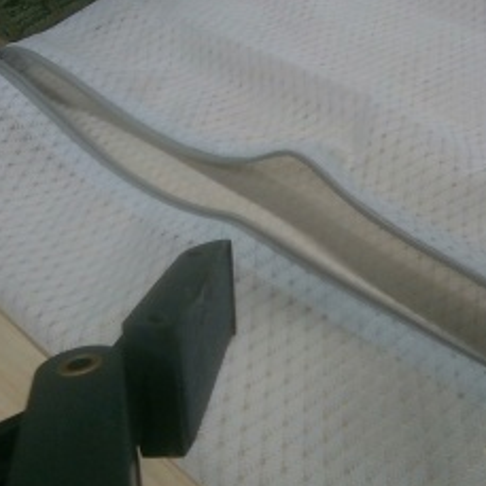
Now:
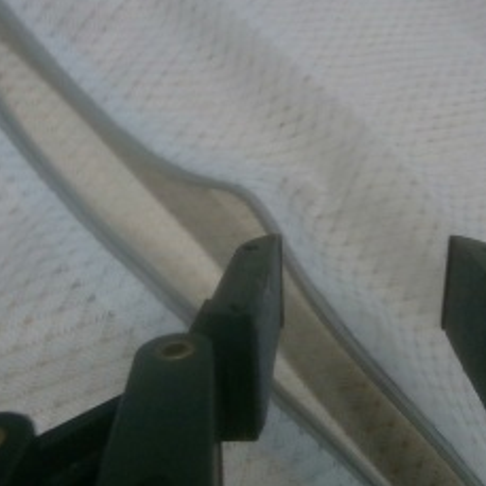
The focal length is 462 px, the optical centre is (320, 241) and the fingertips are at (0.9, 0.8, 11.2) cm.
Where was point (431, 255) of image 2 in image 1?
[459, 176]
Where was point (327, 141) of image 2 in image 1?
[344, 116]
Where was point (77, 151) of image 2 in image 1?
[163, 172]
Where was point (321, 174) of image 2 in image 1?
[346, 140]
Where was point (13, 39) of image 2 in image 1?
[99, 110]
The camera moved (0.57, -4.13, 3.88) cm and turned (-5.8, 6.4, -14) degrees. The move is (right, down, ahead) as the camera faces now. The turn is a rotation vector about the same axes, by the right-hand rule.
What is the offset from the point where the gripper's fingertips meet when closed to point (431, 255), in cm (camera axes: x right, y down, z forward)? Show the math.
Match in image 1: (459, 176)
Lens distortion: small
With the camera's turn undone = (459, 176) rotated by (5.8, -6.4, 14) degrees = (423, 160)
Shift in y = 160 - 255 = -95 px
Pixels from centre = 160 - 241 = -81 px
Depth = (focal length * move down - pixels from centre * move ahead) / shift = (462 * (-4.13) - (-81) * 3.88) / (-95) = (-1908.06 - (-314.28)) / (-95) = -1593.78 / (-95) = 16.8 cm
Right of the camera = (x - centre x) * depth / focal length = (431 - 320) * 16.8 / 462 = 4.0 cm
Down from the camera = (y - centre y) * depth / focal length = (255 - 241) * 16.8 / 462 = 0.5 cm
From the fingertips = (right, down, depth) - fingertips = (4.0, 0.5, 16.8) - (0.9, 0.8, 11.2) = (3.1, -0.3, 5.6) cm
Between the fingers? no
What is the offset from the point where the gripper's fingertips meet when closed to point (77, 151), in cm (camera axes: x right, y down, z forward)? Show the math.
Match in image 1: (163, 172)
Lens distortion: small
With the camera's turn undone = (163, 172) rotated by (5.8, -6.4, 14) degrees = (128, 74)
Shift in y = 74 - 151 = -77 px
Pixels from centre = 74 - 241 = -167 px
Depth = (focal length * move down - pixels from centre * move ahead) / shift = (462 * (-4.13) - (-167) * 3.88) / (-77) = (-1908.06 - (-647.96)) / (-77) = -1260.1 / (-77) = 16.4 cm
Right of the camera = (x - centre x) * depth / focal length = (77 - 320) * 16.4 / 462 = -8.6 cm
Down from the camera = (y - centre y) * depth / focal length = (151 - 241) * 16.4 / 462 = -3.2 cm
From the fingertips = (right, down, depth) - fingertips = (-8.6, -3.2, 16.4) - (0.9, 0.8, 11.2) = (-9.5, -4.0, 5.2) cm
Between the fingers? no
